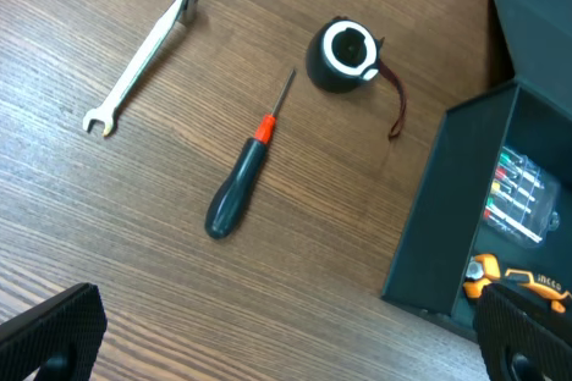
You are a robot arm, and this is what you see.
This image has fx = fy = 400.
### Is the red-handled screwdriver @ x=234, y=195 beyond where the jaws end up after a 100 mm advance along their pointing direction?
yes

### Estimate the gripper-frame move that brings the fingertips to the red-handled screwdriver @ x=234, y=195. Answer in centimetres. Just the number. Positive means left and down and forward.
(4.1, 7.3, 17.1)

